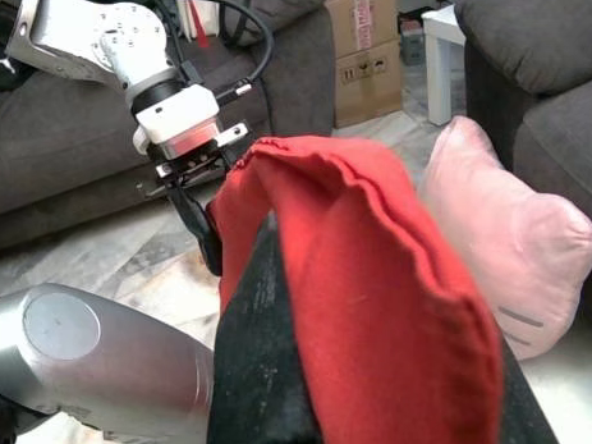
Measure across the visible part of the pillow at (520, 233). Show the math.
Actual size ≈ 40.2 cm
Edges: (452, 120), (572, 320)
Size in pixels = √((572 - 452)² + (320 - 120)²) = 233 px
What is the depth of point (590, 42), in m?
0.793
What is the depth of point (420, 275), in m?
0.078
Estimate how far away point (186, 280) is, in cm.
125.0
